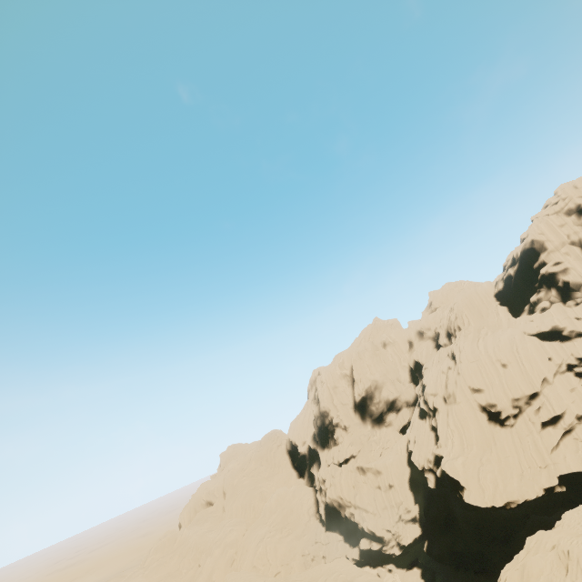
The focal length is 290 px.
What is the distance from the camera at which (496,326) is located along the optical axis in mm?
54062

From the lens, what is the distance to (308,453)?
78750 millimetres

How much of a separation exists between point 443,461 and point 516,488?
8.63 meters

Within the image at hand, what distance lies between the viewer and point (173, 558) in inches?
2557

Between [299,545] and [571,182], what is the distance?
290 feet

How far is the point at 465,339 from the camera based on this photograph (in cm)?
5381

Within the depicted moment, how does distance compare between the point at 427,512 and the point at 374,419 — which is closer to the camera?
the point at 427,512

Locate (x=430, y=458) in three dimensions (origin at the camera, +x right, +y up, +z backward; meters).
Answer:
(23.55, -28.31, -49.09)

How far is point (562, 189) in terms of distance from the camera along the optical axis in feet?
168

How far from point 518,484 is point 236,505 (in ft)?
214

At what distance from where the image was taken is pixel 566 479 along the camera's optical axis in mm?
39219

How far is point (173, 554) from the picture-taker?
65.9m

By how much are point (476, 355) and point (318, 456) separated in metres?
46.7

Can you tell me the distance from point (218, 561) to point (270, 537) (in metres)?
11.5

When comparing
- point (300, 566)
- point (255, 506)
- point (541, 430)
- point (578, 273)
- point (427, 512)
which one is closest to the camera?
point (541, 430)

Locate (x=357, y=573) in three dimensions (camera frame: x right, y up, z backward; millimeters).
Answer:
(9726, -41087, -42344)

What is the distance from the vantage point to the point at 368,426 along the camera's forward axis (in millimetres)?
68688

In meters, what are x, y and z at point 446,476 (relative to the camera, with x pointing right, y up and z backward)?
(23.26, -27.90, -43.66)

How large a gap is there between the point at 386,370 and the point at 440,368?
1481 centimetres

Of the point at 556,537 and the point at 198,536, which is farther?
the point at 198,536

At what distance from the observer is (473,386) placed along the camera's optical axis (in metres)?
47.8

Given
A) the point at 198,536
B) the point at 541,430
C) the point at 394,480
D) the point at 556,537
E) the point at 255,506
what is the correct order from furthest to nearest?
the point at 255,506
the point at 198,536
the point at 394,480
the point at 541,430
the point at 556,537

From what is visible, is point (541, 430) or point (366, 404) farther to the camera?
point (366, 404)
